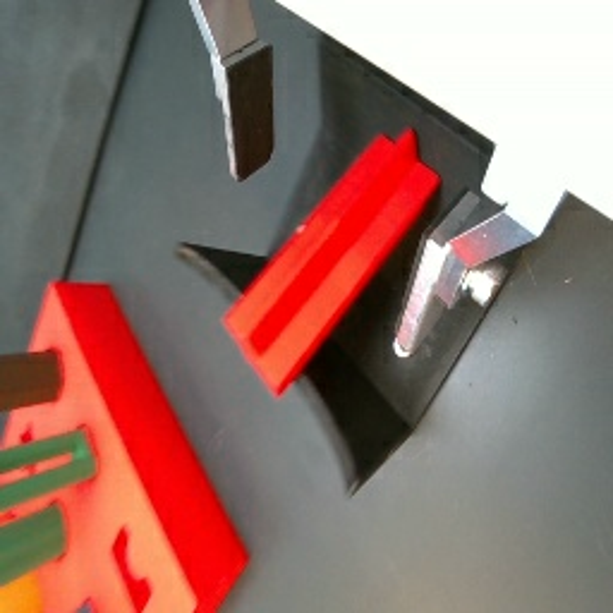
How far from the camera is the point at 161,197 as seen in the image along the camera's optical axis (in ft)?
1.02

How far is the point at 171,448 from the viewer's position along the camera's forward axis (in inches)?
10.96

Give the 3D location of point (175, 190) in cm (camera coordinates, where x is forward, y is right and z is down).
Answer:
(30.0, -9.9, -7.1)

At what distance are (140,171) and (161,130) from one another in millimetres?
36

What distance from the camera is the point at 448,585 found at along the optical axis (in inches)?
7.42

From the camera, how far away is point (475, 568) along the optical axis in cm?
18.2

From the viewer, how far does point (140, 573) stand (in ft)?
0.81

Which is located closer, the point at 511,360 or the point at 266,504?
the point at 511,360

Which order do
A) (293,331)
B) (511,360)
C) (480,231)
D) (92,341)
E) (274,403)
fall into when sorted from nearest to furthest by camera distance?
(480,231)
(293,331)
(511,360)
(274,403)
(92,341)

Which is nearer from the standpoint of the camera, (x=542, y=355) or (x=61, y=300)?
(x=542, y=355)

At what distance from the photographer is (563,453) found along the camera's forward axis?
0.534 feet

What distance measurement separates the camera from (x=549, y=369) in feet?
0.54

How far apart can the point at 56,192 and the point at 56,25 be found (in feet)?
0.36

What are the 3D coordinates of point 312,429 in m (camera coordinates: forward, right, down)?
(0.232, 0.008, 0.056)

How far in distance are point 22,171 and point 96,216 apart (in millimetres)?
69

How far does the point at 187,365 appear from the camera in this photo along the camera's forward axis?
0.29 metres

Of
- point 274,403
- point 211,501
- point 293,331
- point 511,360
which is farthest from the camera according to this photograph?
point 211,501

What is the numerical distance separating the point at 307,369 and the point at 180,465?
151 mm

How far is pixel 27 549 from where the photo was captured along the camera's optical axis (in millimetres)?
276

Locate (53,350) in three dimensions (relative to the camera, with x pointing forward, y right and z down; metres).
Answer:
(0.307, -0.203, 0.026)

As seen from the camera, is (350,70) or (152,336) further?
(152,336)

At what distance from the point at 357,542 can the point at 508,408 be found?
0.10 m

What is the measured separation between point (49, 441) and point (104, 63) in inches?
9.40
